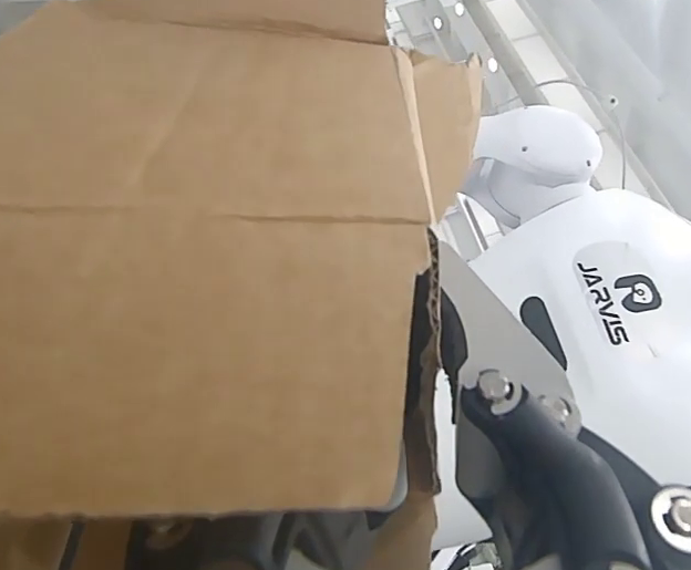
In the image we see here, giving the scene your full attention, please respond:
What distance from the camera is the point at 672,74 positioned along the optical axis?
4.407m

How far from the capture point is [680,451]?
0.333 m

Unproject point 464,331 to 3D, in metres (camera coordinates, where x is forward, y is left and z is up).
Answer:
(0.099, -0.022, -0.009)

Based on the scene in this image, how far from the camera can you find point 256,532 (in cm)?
6.8

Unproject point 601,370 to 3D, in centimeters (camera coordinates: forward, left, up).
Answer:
(35.1, -17.8, -6.1)

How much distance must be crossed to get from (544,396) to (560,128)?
51.9 centimetres

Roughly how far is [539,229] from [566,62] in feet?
19.966

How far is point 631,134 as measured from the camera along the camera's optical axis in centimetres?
501.7

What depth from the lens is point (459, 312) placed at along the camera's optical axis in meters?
0.104

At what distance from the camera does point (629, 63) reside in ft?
15.550

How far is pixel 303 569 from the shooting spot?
0.066 meters

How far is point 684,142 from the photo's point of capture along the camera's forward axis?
4449mm

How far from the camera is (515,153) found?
0.542m

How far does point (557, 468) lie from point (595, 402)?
1.038ft

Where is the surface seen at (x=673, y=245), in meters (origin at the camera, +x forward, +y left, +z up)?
(0.396, -0.267, 0.031)
